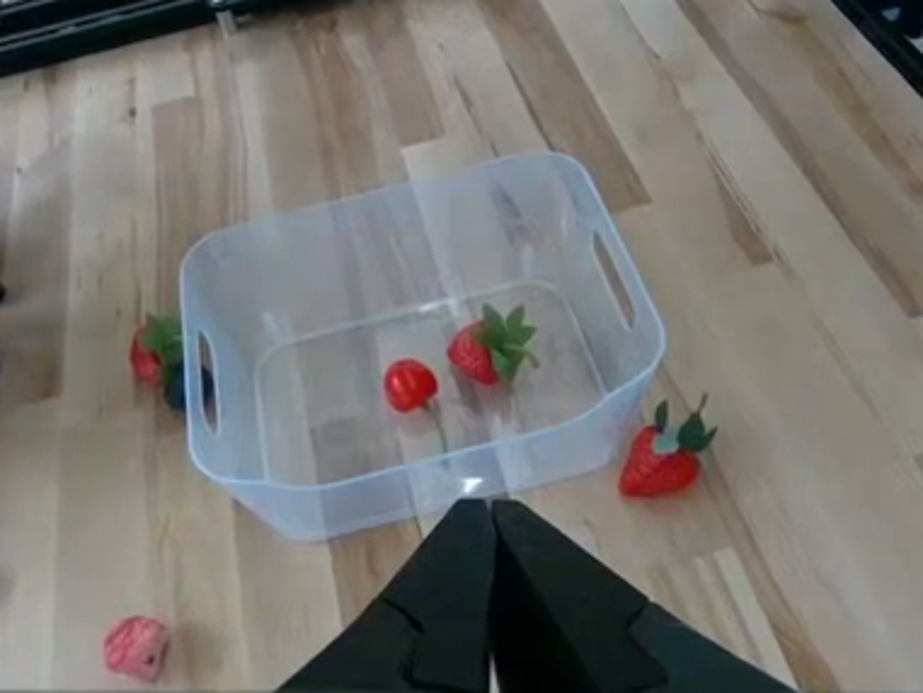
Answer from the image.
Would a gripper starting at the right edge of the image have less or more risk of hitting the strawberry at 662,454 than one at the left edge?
More.
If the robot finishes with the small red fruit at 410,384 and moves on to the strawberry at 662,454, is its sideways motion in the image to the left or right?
Right.
